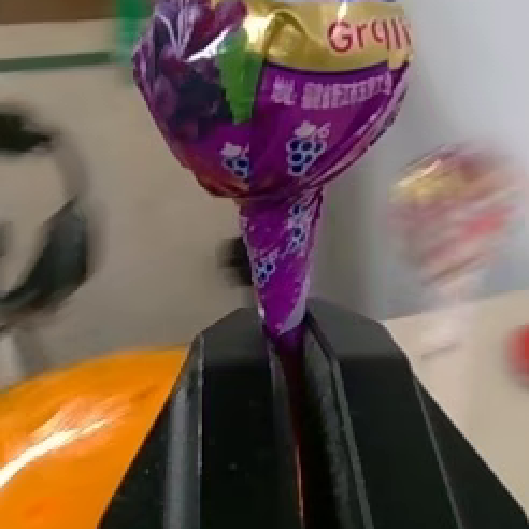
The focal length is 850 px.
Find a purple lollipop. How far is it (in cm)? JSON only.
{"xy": [278, 52], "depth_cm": 8.3}
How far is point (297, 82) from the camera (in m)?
0.083
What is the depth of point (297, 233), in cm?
9.1
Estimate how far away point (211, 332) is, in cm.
8.9
